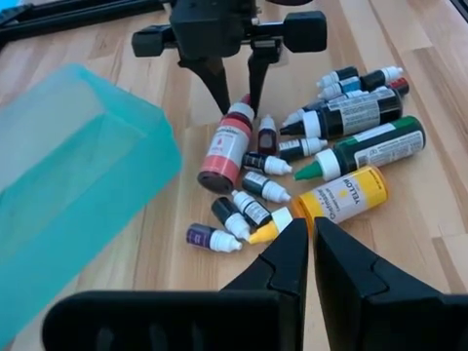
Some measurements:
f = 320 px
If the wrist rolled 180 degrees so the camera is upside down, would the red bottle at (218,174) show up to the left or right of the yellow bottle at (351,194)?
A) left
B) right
B
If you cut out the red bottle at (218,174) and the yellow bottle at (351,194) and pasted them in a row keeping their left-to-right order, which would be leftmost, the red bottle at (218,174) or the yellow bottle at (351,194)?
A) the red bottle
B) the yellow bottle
A
